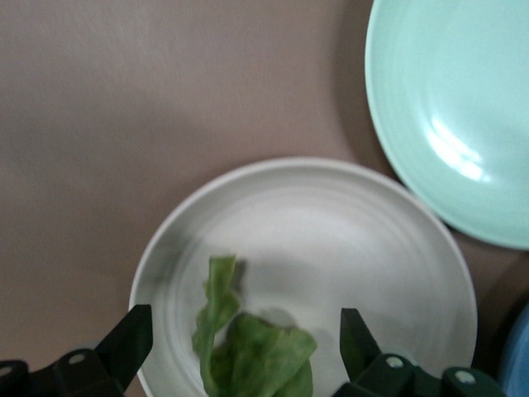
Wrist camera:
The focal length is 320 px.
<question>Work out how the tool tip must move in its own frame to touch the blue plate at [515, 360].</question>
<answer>right: 157 millimeters / down: 33 millimeters / forward: 21 millimeters</answer>
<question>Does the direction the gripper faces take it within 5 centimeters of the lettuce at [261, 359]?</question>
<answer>yes</answer>
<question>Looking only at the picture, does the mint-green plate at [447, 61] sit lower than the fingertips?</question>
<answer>no</answer>
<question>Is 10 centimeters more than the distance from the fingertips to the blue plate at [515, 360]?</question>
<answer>no</answer>
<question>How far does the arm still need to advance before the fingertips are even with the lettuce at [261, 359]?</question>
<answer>about 14 millimeters</answer>
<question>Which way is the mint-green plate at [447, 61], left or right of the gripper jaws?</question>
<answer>right</answer>
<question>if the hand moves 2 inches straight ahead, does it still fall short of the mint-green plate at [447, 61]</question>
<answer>no</answer>
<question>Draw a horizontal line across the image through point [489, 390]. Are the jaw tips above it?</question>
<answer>yes</answer>
